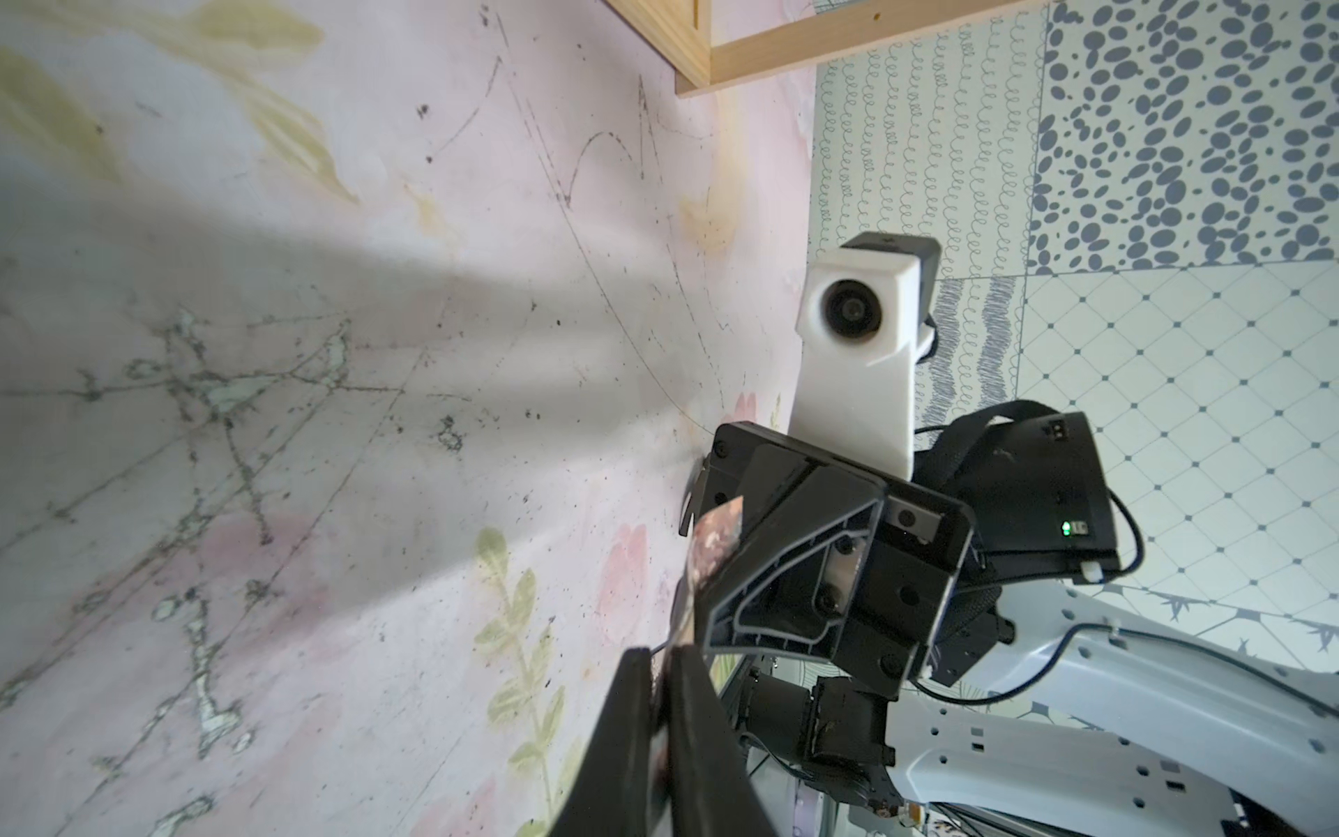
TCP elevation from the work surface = 10.4 centimeters
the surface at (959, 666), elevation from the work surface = 17.7 centimeters
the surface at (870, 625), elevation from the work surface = 13.6 centimeters
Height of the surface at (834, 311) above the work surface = 11.8 centimeters
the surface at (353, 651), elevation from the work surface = 0.0 centimeters
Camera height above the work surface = 14.6 centimeters
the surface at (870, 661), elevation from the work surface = 13.7 centimeters
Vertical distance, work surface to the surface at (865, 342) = 12.9 centimeters
